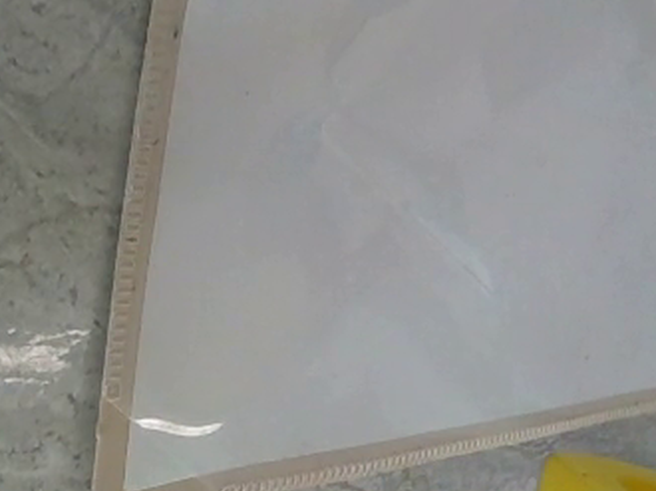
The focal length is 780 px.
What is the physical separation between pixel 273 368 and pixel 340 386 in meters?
0.019

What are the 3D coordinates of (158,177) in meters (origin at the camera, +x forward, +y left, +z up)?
(0.119, 0.026, 0.011)

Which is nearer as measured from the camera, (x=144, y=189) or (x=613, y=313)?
(x=144, y=189)

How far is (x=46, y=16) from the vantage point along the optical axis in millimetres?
101

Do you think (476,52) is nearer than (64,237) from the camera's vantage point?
No

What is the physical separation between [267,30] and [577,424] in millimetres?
150

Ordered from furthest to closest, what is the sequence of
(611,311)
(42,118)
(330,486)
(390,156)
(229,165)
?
(611,311), (330,486), (390,156), (229,165), (42,118)

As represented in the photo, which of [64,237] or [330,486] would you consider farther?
[330,486]

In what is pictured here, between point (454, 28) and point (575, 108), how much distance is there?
0.144 feet

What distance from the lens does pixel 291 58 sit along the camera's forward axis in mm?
127

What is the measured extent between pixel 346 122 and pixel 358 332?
4.3 cm

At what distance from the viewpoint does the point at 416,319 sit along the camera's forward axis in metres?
0.167

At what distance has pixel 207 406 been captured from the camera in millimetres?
140

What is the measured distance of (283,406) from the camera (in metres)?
0.151

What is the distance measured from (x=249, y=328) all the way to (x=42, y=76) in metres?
0.059

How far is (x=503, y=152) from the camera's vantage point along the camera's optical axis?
0.546 ft

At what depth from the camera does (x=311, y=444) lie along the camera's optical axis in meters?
0.160

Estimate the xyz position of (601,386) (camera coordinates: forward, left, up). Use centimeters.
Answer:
(22.2, -7.3, -3.8)

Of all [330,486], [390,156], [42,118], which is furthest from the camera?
[330,486]

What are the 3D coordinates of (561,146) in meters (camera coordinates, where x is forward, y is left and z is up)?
(0.178, -0.051, 0.022)

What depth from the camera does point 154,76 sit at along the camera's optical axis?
11.3cm

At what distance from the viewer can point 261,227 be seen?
13.4cm

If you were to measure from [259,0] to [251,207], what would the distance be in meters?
0.034
